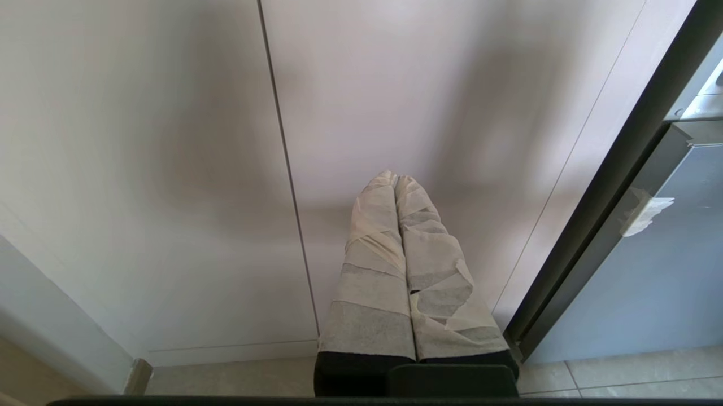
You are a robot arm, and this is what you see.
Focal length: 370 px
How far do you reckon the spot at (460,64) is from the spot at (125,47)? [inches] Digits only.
16.0

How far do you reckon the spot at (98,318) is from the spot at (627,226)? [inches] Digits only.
44.7

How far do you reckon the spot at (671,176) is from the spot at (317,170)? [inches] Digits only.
21.0

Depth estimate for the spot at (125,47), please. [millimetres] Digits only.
433

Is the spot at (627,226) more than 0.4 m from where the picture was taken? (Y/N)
Y

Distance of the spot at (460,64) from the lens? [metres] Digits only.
0.481

